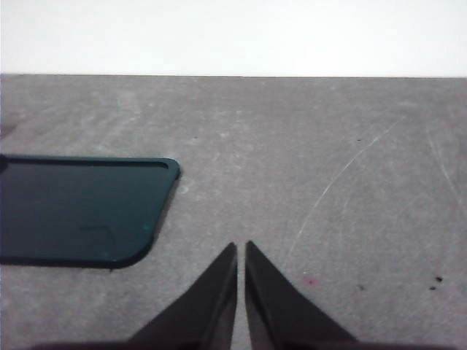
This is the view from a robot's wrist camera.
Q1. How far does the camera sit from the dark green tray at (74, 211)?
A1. 32.3 cm

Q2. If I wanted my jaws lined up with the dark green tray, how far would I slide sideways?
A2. left: 16.2 cm

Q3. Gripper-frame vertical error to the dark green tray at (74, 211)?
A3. down: 7.9 cm

